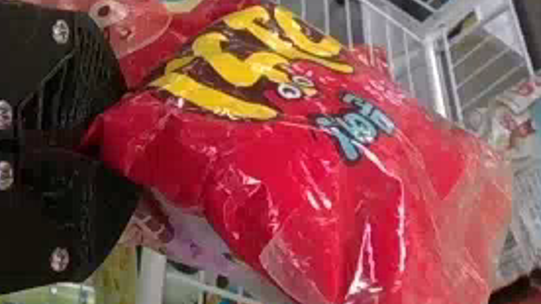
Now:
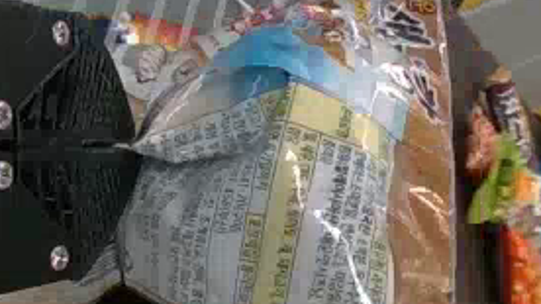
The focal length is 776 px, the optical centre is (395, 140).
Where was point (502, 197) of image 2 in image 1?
out of view
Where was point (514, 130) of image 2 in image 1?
out of view
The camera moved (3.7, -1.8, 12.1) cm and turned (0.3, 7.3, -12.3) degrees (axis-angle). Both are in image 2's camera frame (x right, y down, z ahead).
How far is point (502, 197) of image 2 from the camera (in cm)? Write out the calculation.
Match in image 1: out of view, so can't triangulate
Estimated depth: about 126.3 cm
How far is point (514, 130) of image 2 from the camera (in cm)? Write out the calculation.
Match in image 1: out of view, so can't triangulate
Estimated depth: about 150.5 cm
